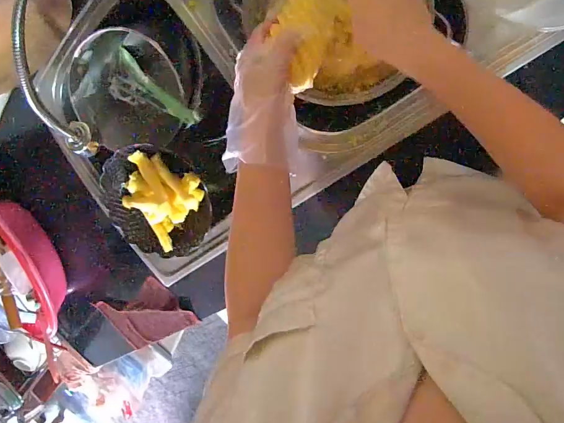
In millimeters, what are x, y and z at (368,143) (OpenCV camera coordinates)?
(114, -90, 488)

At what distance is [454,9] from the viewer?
0.390 m

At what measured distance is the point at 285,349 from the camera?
24.2cm

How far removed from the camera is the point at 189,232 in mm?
639

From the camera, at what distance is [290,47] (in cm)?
38.7

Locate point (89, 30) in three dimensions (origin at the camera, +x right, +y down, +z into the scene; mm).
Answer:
(-329, -281, 517)

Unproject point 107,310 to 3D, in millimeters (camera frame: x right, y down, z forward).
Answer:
(-419, 237, 817)

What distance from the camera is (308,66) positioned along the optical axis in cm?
41.9

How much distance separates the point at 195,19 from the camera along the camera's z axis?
476 mm

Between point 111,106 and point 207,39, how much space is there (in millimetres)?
293

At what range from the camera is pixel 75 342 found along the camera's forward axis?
3.409 feet

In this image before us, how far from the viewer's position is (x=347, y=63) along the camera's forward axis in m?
0.508

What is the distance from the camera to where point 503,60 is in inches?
14.69
